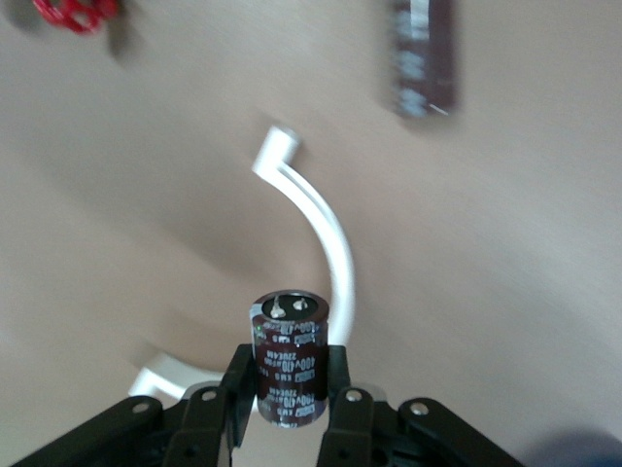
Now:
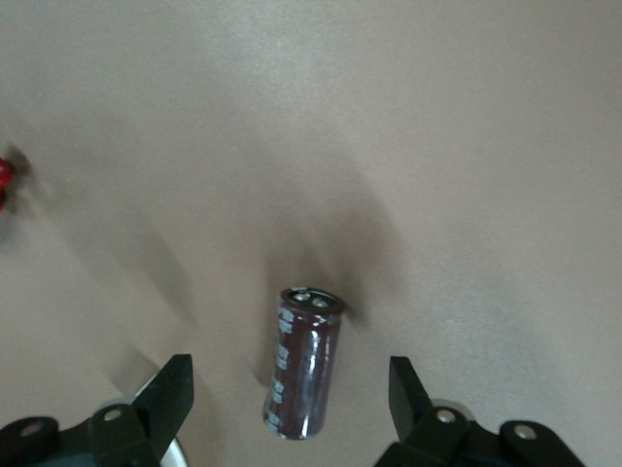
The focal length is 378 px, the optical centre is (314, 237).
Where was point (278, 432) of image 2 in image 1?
[421, 112]
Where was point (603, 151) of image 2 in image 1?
out of view
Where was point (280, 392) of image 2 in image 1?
[414, 67]
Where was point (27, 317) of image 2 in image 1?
[160, 115]
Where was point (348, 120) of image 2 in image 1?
out of view
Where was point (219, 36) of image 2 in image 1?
out of view
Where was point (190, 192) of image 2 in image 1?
out of view
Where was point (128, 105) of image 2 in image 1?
out of view
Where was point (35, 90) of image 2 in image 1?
out of view
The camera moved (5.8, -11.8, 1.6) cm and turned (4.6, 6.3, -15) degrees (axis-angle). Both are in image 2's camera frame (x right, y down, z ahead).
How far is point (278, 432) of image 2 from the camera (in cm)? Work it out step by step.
Match in image 1: (421, 112)
Lens distortion: small
Corrected for the turn = (421, 112) rotated by (-4.6, -6.3, 15) degrees = (399, 172)
Parallax in y = 172 - 432 = -260 px
Pixels from centre = 172 - 237 = -65 px
Depth = (focal length * move down - pixels from centre * move ahead) / parallax = (378 * (-11.8) - (-65) * 1.6) / (-260) = (-4460.4 - (-104)) / (-260) = -4356.4 / (-260) = 16.8 cm
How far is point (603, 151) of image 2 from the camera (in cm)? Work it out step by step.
Match in image 1: out of view, so can't triangulate
Depth ≈ 16.0 cm
